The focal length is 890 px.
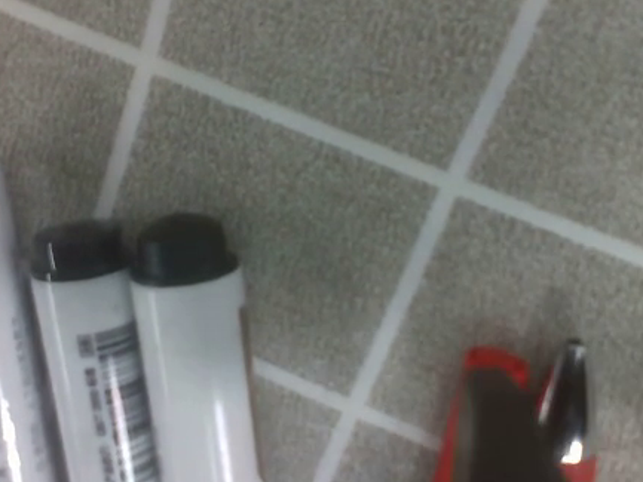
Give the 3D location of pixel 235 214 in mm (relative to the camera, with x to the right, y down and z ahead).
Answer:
(-13, -4, 139)

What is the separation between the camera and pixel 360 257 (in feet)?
0.45

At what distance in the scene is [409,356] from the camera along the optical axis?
0.463 ft

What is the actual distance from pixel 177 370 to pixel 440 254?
0.141ft

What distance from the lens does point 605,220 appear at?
0.13m

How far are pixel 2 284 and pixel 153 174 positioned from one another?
2.9cm

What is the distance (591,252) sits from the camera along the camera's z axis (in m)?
0.13

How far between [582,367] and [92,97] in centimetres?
8.4

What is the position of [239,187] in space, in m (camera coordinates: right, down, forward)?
(-0.013, -0.008, 0.137)

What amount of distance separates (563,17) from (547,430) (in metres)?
0.06

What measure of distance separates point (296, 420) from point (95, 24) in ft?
0.23

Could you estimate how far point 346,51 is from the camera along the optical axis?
0.13m

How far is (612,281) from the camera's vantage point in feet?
0.43

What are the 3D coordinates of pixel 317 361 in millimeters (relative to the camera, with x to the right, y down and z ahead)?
(-1, 19, 144)

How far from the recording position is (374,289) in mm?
139

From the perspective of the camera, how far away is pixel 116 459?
0.14 metres

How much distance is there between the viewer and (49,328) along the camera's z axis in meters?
0.14

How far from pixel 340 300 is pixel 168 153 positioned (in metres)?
0.04
